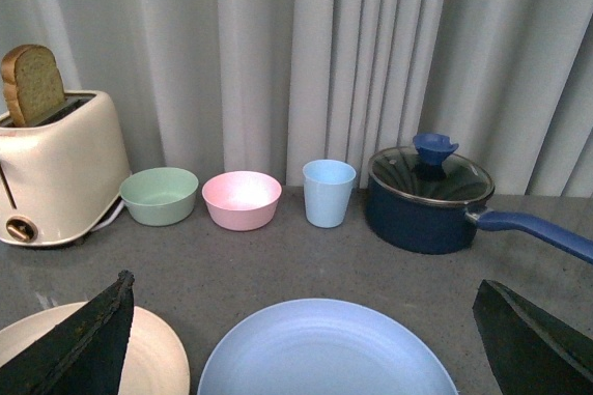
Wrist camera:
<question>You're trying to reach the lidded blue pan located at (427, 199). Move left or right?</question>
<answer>Right, as far as I can tell.</answer>
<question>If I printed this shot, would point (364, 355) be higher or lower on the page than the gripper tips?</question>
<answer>In the shot, point (364, 355) appears lower than the gripper tips.</answer>
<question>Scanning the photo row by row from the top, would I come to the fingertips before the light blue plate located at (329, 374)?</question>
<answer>Yes.</answer>
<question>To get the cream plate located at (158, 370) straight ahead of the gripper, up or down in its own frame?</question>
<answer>For pointing at the cream plate located at (158, 370), the required vertical shift in the tool frame is down.</answer>
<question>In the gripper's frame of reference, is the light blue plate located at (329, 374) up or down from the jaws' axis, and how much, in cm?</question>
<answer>The gripper should go 26.4 cm down.</answer>
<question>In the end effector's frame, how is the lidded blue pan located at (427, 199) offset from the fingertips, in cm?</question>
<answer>Move the gripper 18.7 cm right, 18.3 cm down and 36.1 cm forward.</answer>
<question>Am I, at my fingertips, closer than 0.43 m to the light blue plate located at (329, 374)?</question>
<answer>yes</answer>
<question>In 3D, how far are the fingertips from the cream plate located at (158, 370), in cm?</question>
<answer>Estimated at 32.4 cm.</answer>
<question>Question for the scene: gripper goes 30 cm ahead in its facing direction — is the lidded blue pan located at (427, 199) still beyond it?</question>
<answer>yes</answer>
